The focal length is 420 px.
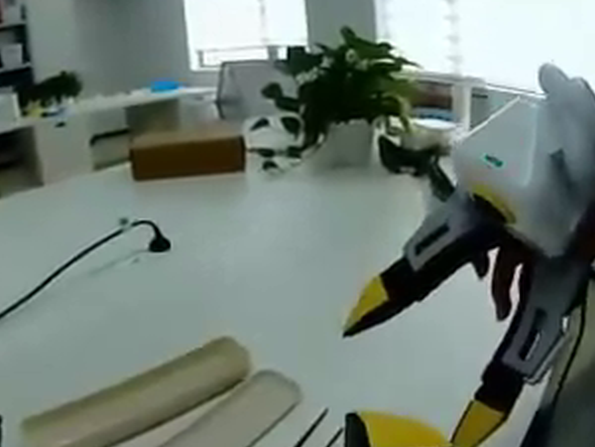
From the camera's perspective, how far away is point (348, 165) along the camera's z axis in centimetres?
111.1

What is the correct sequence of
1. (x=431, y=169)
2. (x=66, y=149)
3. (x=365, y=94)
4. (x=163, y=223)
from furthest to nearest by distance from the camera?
(x=66, y=149), (x=365, y=94), (x=431, y=169), (x=163, y=223)

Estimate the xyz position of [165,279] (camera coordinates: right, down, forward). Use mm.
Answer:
(-187, 80, 576)

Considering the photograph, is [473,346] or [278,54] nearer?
[473,346]

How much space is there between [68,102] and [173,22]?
6.095 feet

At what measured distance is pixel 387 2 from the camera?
242.6 centimetres

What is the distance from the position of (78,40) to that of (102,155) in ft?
6.170

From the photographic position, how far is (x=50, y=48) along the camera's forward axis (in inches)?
161.55

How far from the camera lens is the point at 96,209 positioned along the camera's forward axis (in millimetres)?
825

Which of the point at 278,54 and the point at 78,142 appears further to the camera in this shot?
the point at 278,54

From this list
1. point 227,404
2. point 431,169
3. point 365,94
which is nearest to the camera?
point 227,404

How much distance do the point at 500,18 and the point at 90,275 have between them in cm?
238.7

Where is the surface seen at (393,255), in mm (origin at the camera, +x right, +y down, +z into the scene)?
(154, 49, 653)

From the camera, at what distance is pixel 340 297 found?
54.6 centimetres

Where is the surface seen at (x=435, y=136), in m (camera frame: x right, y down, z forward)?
(0.410, -0.245, 1.161)

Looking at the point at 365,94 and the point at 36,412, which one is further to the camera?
the point at 365,94

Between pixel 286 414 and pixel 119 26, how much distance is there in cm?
570.6

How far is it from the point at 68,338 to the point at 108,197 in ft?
1.709

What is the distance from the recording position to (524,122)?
0.534ft

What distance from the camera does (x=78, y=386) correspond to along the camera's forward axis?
0.365m

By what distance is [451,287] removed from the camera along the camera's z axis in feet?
1.866

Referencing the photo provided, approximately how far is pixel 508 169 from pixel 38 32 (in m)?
5.393

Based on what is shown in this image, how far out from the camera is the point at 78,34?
14.314 feet
